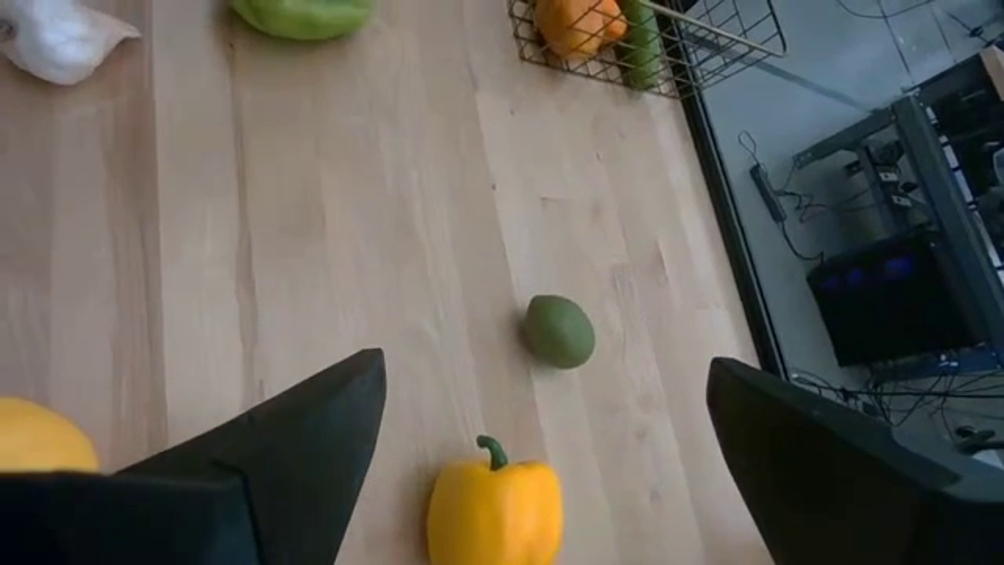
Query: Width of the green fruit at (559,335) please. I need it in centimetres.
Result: ~5.4 centimetres
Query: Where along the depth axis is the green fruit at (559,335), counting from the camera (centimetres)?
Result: ~37.0 centimetres
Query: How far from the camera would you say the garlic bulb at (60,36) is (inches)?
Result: ~10.1 inches
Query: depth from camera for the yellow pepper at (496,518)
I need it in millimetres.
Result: ~272 millimetres
